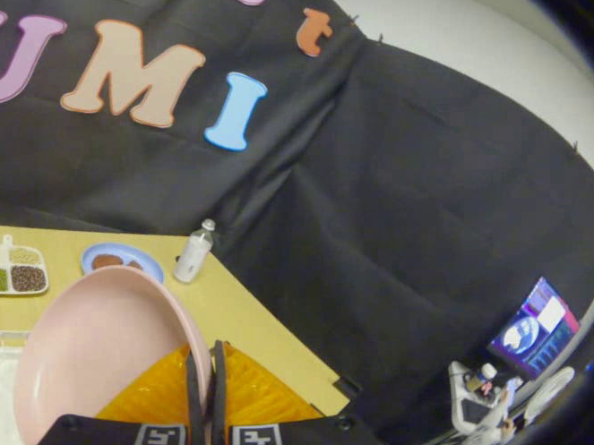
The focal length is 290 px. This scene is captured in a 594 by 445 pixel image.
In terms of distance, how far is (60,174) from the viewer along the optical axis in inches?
26.06

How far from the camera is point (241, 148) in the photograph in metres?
1.16

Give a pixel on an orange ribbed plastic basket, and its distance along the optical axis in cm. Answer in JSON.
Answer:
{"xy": [260, 398], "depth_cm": 8.7}

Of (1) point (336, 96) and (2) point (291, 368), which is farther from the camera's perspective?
(1) point (336, 96)

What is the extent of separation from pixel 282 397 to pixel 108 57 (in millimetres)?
944

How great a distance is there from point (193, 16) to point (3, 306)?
1078 mm

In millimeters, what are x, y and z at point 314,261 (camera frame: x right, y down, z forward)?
(79, 191, 1286)

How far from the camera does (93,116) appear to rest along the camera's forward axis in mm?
658

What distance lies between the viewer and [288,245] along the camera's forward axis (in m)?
1.37

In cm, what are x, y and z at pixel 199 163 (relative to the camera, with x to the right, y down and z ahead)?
(-35.7, -25.9, 104.1)

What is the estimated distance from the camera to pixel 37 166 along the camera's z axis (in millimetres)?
589

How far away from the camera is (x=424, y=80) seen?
44.49 inches

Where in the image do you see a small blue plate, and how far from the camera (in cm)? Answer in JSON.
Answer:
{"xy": [124, 254], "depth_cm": 67.6}

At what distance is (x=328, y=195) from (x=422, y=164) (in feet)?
1.51

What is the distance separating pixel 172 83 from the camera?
2.616 ft

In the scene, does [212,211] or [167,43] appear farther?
[212,211]

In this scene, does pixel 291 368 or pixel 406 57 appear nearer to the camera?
pixel 291 368

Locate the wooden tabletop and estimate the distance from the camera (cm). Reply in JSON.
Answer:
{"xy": [251, 313], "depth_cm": 78.4}

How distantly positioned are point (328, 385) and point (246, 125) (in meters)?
1.08

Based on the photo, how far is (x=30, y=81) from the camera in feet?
1.46

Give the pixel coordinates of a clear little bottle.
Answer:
(194, 252)
